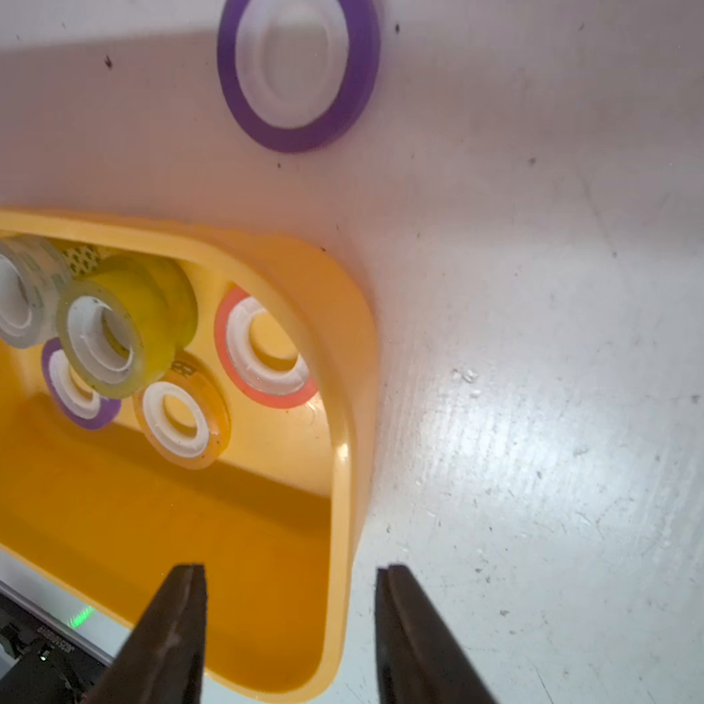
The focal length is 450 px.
**Question:** Quick check: fingertips to the purple roll at pixel (298, 44), along the approach axis, how far? Use metres. A rough figure will do.
**Answer:** roughly 0.11 meters

**Question:** vertical offset, wrist-cam image, gripper line to the purple roll at pixel (298, 44)
Use metres. A rough figure will do.
**Answer:** 0.10 meters up

